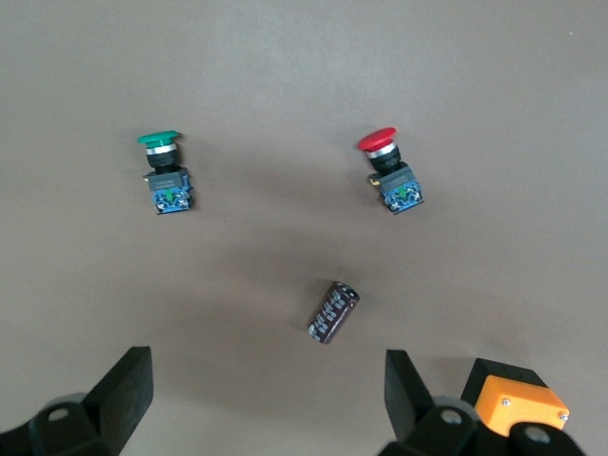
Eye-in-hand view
Q1. how much do i slide the jaws over and up or down so they're lined up on the red button @ (380, 138)
Use a full sentence.
A1. For the TCP to aim directly at the red button @ (380, 138), the required in-plane correction is 87mm right and 105mm up.

Q2. Measured only along the gripper's pointing direction, how far away from the fingertips is the red button @ (380, 138)? Use a full sentence.
A2. The remaining forward travel before the fingers are even with the red button @ (380, 138) is 213mm.

